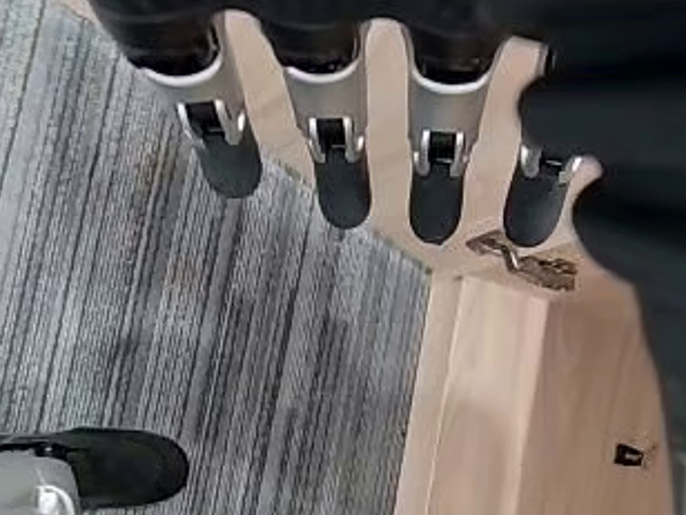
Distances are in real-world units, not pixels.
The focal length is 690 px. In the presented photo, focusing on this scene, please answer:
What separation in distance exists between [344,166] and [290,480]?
20.58 inches

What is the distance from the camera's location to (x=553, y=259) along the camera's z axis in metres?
0.587

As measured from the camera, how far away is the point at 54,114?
626 millimetres

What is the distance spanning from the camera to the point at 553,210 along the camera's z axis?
0.547 feet

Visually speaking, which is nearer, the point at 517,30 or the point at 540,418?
the point at 517,30

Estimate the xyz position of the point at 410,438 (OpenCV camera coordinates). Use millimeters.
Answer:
(69, 182, 685)

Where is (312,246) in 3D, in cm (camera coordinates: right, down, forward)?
(-2.9, -0.9, 69.4)

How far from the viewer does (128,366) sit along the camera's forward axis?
607 mm

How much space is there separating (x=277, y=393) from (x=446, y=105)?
53.6 cm

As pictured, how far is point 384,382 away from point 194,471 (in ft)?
0.677

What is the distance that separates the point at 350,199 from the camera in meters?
0.188

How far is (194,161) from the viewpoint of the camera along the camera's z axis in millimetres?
663

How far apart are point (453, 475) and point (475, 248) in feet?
0.709

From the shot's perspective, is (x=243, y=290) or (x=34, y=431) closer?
(x=34, y=431)

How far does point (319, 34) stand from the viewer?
4.89 inches

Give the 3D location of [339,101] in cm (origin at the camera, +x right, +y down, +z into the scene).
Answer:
(0.0, -3.1, 15.4)

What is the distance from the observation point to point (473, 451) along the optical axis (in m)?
0.649

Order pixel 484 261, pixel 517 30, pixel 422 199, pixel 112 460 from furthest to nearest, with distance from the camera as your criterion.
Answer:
pixel 484 261, pixel 112 460, pixel 422 199, pixel 517 30

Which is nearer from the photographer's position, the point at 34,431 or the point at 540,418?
the point at 34,431

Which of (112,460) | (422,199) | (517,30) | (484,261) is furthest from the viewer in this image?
(484,261)

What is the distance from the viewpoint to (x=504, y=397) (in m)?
0.669

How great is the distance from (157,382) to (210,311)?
0.080 m

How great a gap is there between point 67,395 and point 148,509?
11.8 cm
